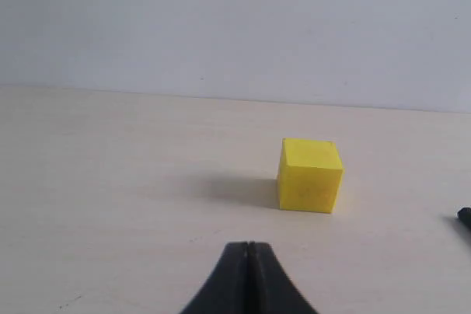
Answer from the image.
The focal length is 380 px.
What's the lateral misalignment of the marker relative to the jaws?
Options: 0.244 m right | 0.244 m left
0.244 m right
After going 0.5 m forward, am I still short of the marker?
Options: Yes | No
No
